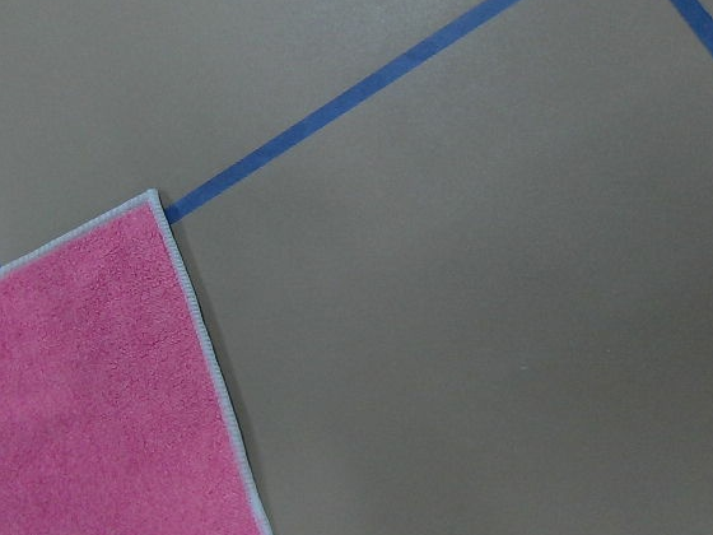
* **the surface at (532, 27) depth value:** 29.8 centimetres
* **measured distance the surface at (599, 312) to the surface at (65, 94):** 32.9 centimetres
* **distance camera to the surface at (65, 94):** 35.8 centimetres
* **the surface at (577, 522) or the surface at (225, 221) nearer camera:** The surface at (577, 522)
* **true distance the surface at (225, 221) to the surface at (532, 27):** 18.9 centimetres
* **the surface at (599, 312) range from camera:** 27.7 centimetres
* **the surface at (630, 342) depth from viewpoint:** 27.3 centimetres
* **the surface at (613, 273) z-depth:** 27.8 centimetres
